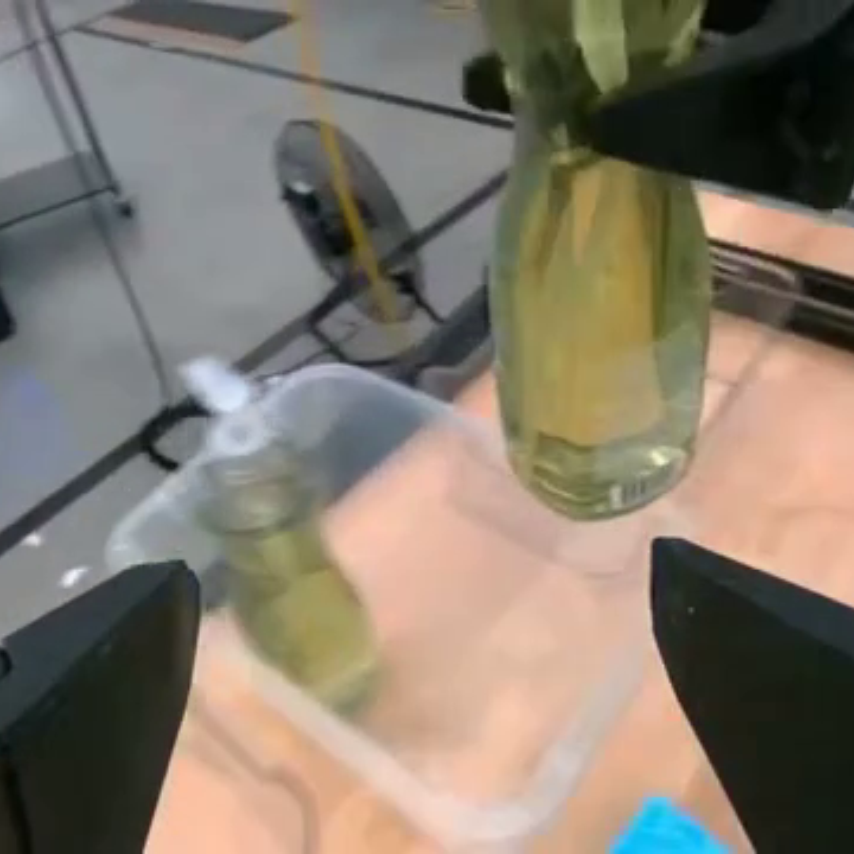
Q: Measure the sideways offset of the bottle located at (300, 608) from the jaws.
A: 3.5cm to the left
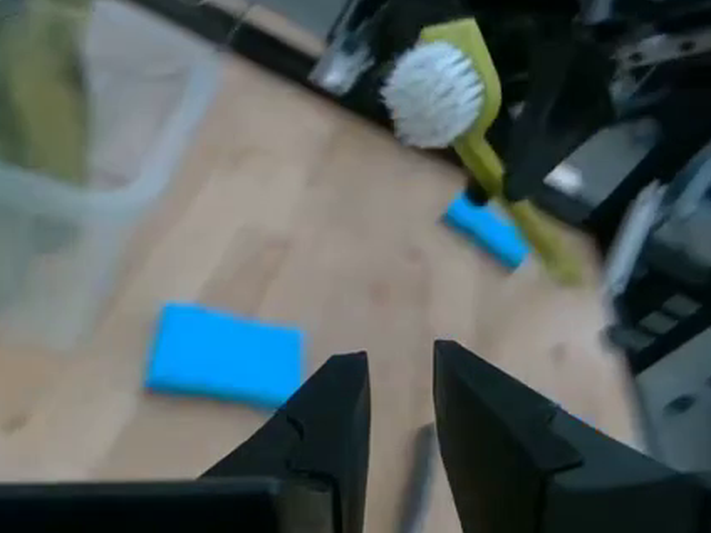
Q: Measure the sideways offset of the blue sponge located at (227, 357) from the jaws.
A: 9.0cm to the left
